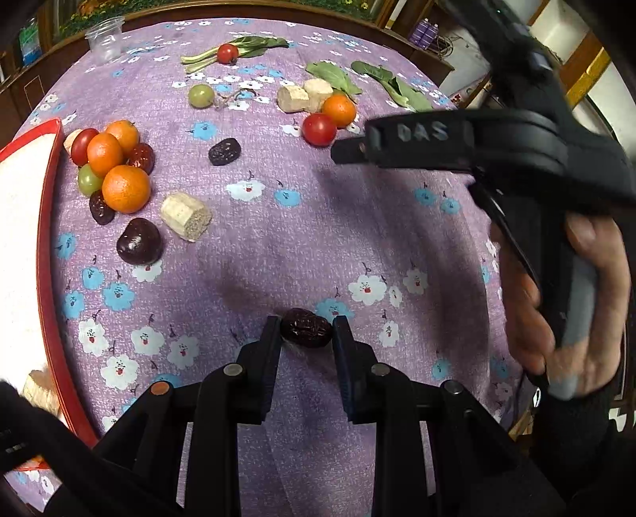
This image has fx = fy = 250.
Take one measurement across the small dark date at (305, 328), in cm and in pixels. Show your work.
Physical span ≈ 1.9 cm
Edge pixels: (298, 344), (314, 313)
Apparent span = √((314 − 298)² + (344 − 313)²) = 35 px
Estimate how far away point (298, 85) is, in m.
0.258
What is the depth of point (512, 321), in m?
0.097
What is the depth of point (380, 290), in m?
0.171
